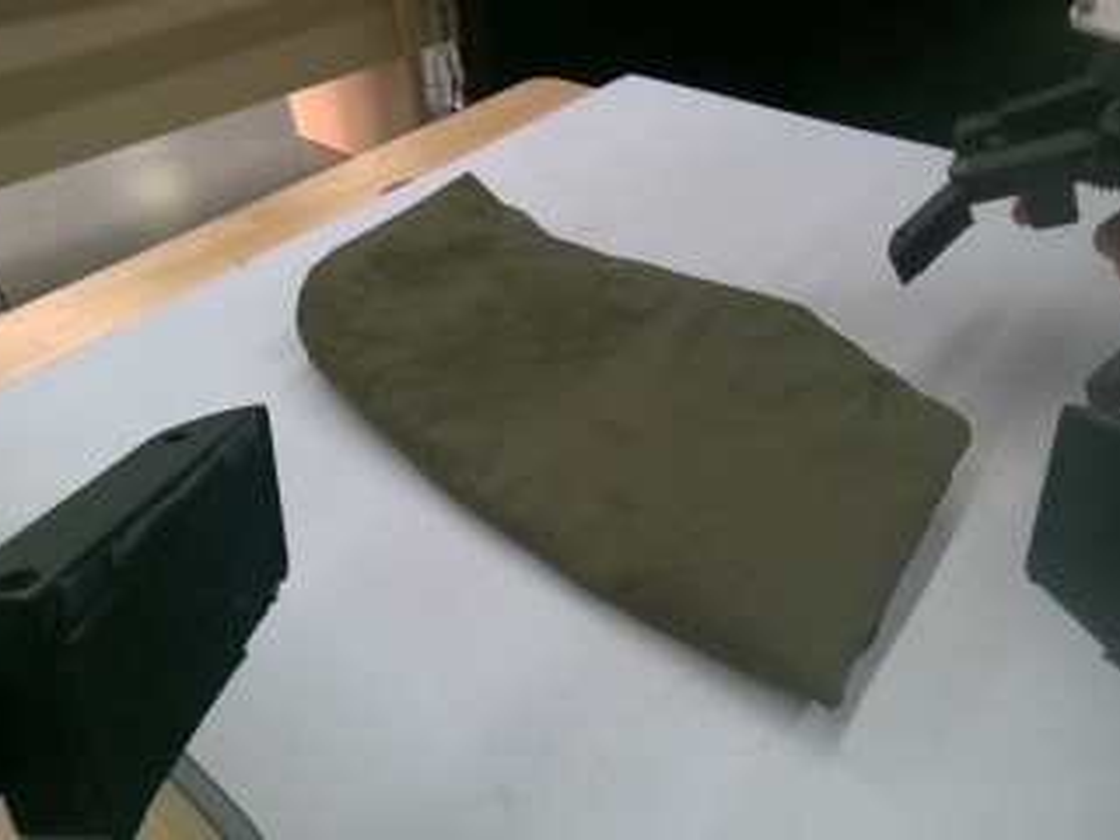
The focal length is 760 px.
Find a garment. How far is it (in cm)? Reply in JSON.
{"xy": [638, 411], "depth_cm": 30.3}
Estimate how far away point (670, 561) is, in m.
0.26
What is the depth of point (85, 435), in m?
0.34
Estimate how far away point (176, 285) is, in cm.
46.4
